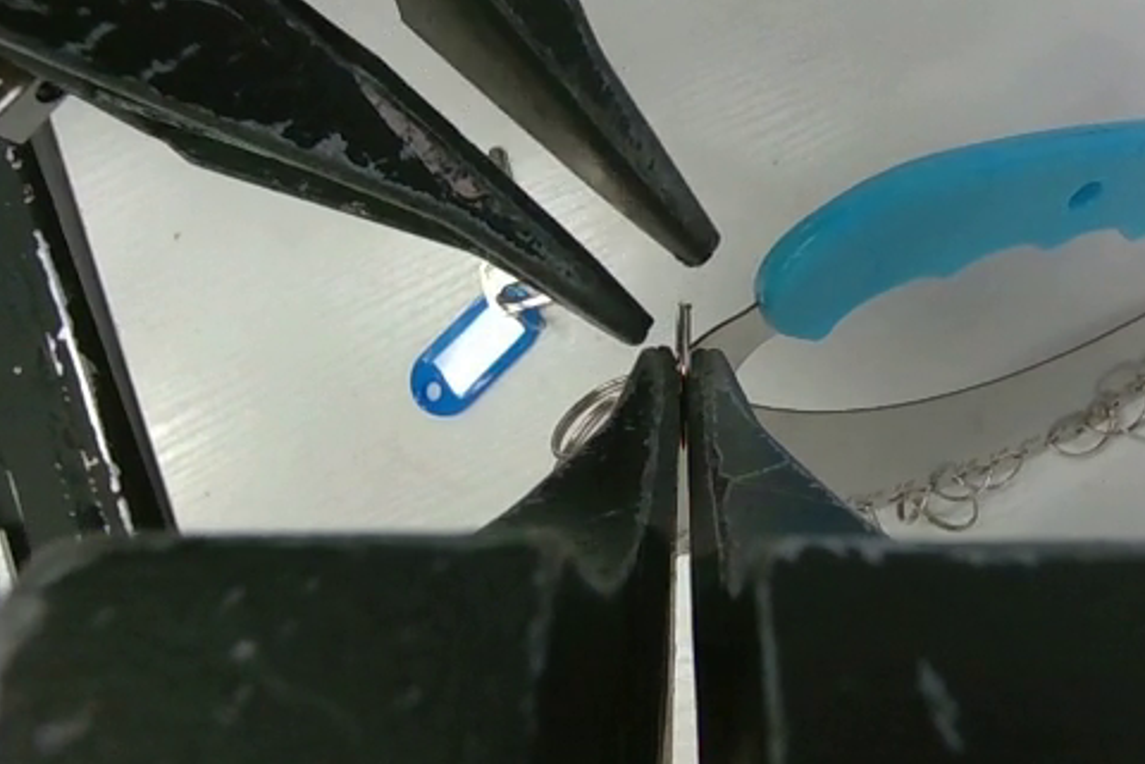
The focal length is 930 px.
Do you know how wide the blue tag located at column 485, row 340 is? 0.022 m
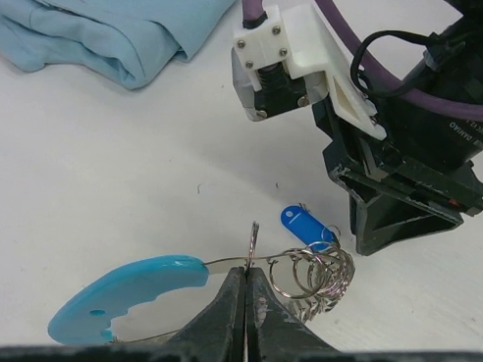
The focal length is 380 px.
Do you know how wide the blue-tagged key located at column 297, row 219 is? 0.022 m
